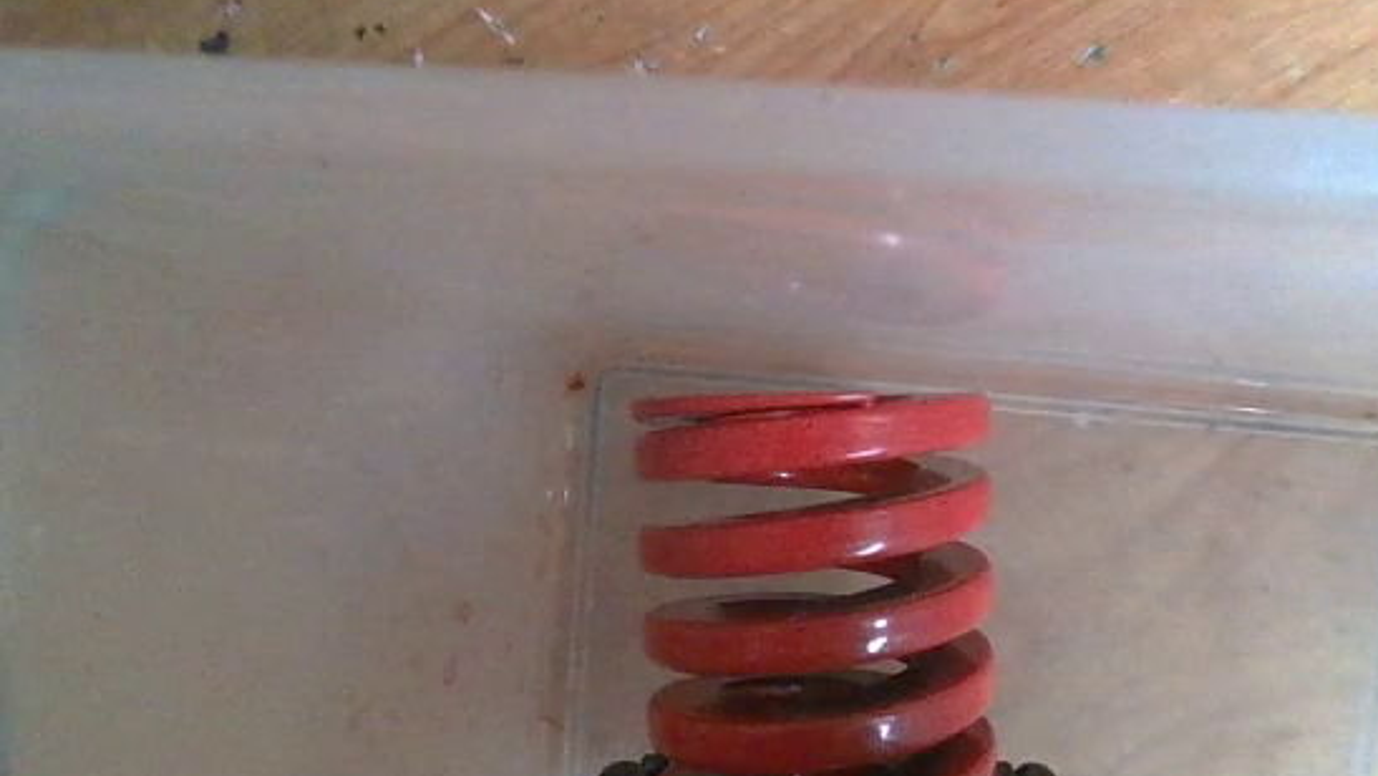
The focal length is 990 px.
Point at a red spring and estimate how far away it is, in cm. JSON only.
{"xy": [832, 747], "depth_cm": 7.3}
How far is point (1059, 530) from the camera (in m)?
0.105
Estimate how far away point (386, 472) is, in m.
0.116
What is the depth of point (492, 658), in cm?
11.5
